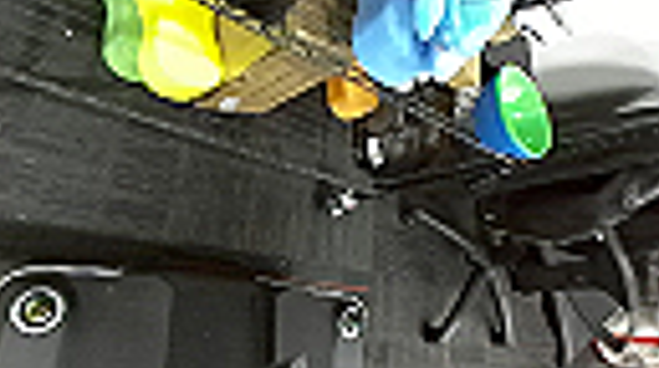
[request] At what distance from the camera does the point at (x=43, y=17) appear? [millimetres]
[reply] 926
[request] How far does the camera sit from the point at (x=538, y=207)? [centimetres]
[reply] 114.1
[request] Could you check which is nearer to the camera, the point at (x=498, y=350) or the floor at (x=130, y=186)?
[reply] floor at (x=130, y=186)
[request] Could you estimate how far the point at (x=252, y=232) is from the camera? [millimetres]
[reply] 1157
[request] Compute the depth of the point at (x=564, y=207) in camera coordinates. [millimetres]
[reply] 1071
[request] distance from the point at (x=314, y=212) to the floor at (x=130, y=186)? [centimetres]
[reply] 48.8
